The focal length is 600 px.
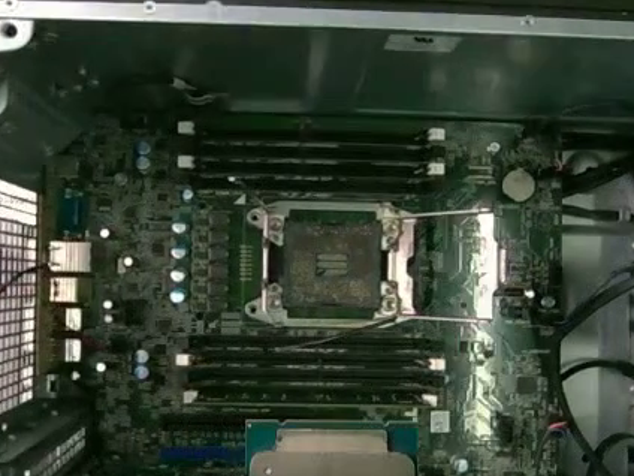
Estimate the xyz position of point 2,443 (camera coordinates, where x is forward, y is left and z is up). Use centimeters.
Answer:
(25.8, 14.2, -9.3)

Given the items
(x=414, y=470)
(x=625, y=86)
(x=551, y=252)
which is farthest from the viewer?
(x=551, y=252)

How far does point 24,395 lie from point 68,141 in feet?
0.44

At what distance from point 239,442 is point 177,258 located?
0.12m

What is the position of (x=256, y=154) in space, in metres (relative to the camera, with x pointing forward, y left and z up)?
(0.361, 0.037, 0.050)

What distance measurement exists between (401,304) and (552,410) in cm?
11.8

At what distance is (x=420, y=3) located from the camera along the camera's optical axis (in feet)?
0.72

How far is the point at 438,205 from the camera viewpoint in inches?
14.52

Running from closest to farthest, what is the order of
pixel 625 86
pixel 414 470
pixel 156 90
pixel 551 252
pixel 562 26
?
pixel 414 470
pixel 562 26
pixel 625 86
pixel 156 90
pixel 551 252

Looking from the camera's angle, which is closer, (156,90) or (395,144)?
(156,90)

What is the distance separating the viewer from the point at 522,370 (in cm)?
36.6

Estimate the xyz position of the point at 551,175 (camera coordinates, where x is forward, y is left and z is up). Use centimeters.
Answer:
(37.5, -14.5, 3.8)

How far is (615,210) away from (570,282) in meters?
0.06

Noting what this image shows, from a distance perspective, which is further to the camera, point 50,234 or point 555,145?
point 555,145

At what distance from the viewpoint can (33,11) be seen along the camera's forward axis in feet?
0.69

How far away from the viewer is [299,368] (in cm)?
35.6

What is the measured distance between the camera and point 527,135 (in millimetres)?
376

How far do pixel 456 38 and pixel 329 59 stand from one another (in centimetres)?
5.6

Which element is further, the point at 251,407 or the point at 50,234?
the point at 251,407

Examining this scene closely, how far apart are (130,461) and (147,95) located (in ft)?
0.70

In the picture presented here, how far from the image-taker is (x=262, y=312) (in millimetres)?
356

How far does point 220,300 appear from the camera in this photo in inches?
13.79

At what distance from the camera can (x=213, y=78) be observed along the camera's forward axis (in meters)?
0.30
